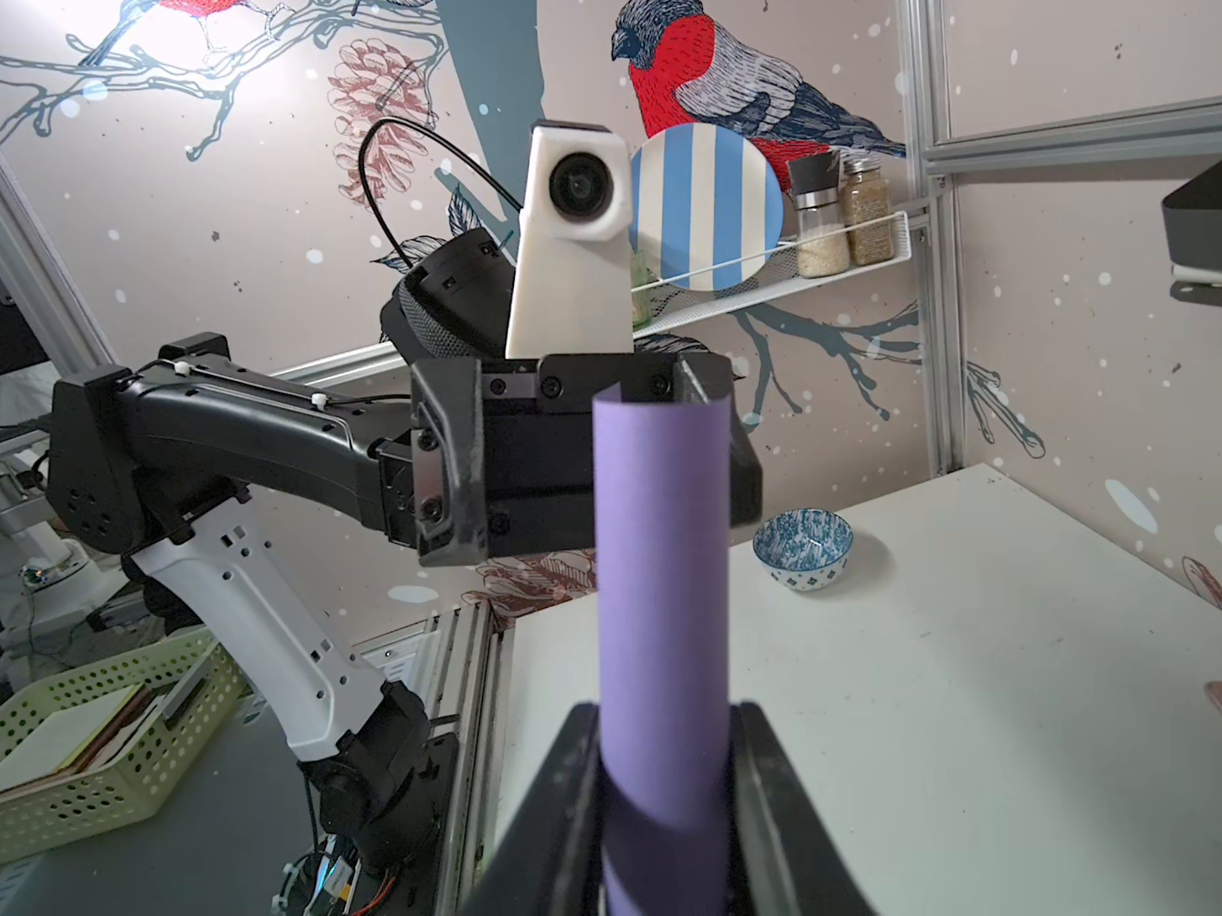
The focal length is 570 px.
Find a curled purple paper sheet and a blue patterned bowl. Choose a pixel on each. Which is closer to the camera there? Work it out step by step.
Curled purple paper sheet: at (660, 445), depth ≈ 7.5 cm
Blue patterned bowl: at (805, 540), depth ≈ 73.4 cm
Compare the depths: 7.5 < 73.4
Closer to the camera: curled purple paper sheet
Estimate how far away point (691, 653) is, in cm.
7.7
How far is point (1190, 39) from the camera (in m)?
0.46
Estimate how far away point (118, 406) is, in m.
0.33
